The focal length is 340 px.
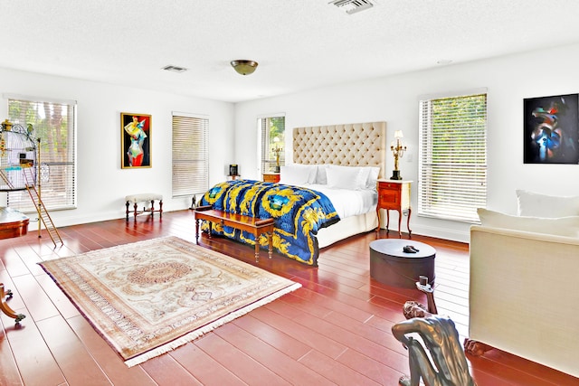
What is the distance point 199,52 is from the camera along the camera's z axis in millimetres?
4336

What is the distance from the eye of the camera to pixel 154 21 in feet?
10.9

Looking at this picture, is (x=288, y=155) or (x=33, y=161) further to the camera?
(x=288, y=155)

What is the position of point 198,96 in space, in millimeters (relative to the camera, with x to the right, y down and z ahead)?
(-1981, -2109, 7492)

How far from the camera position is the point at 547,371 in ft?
6.47

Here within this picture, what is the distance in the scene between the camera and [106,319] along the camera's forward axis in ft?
8.33

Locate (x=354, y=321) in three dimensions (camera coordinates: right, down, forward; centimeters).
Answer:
(48, 96, 257)

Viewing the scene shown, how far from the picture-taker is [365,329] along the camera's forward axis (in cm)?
245

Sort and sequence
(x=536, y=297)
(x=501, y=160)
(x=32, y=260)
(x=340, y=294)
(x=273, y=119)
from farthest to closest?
(x=273, y=119) → (x=501, y=160) → (x=32, y=260) → (x=340, y=294) → (x=536, y=297)

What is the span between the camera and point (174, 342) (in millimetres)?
2252

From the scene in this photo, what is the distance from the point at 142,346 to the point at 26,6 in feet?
10.0

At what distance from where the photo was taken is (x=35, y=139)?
497 centimetres

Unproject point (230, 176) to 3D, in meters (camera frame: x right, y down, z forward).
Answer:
(-1.43, -0.39, 8.33)

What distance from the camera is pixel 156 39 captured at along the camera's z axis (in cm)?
382

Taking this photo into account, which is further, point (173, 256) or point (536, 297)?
point (173, 256)

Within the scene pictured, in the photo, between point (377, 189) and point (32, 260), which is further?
point (377, 189)

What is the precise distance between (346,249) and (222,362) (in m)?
2.72

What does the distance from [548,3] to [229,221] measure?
3734 mm

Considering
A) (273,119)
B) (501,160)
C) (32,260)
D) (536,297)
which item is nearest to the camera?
(536,297)

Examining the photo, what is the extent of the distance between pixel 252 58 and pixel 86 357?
3774 millimetres

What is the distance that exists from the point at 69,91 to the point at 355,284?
18.4 feet

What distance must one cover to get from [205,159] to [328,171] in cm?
344

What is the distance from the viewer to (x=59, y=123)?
573cm
